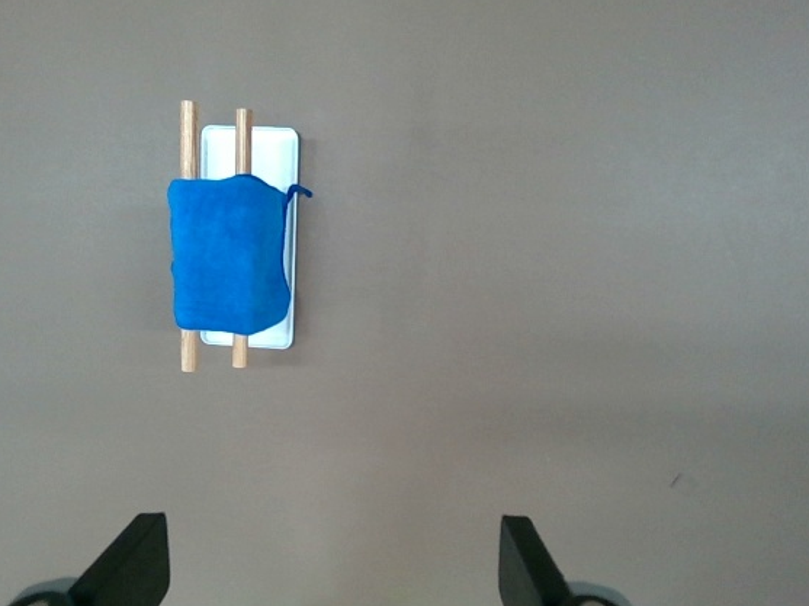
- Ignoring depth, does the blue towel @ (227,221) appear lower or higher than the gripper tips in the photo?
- The blue towel @ (227,221) is higher in the photo.
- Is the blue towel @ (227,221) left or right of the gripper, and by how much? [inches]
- Looks like 4.7 in to the left.
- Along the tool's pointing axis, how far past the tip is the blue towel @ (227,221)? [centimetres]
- Around 35.7 cm to go.
